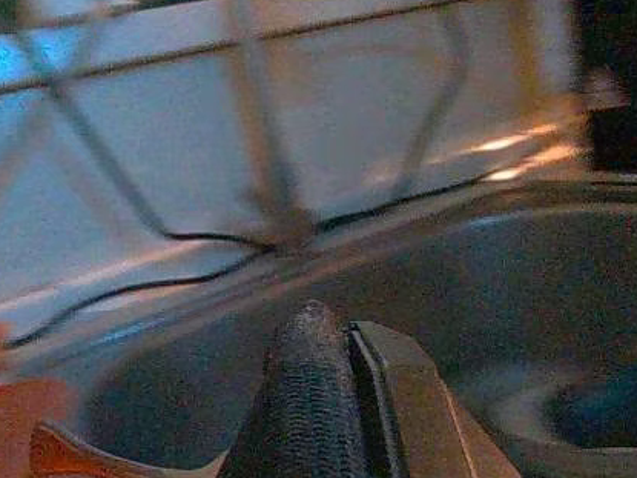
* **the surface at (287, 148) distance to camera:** 0.605 m
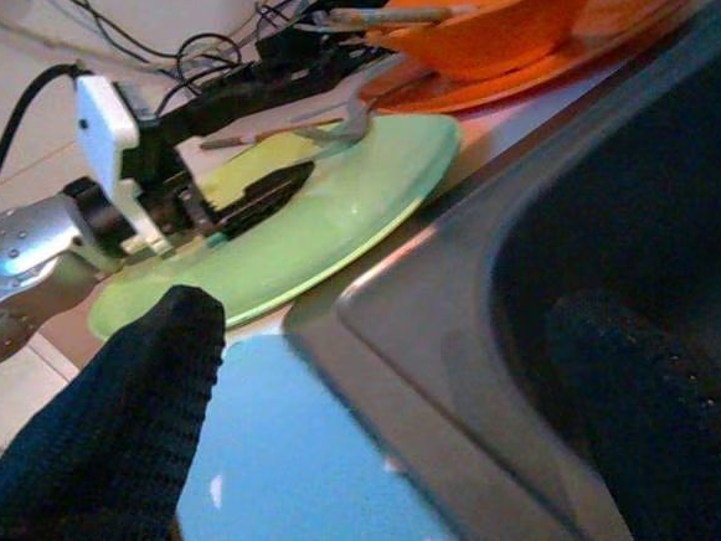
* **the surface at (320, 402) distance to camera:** 0.188 m
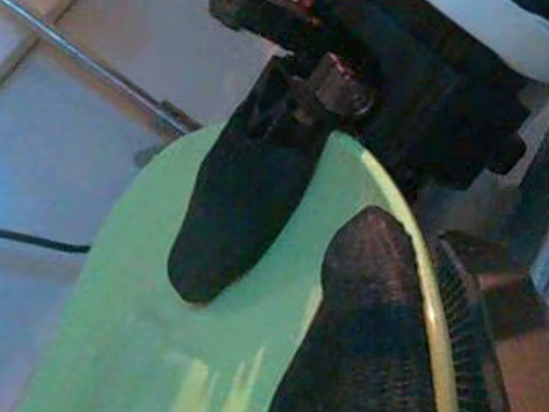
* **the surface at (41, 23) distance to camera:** 0.523 m
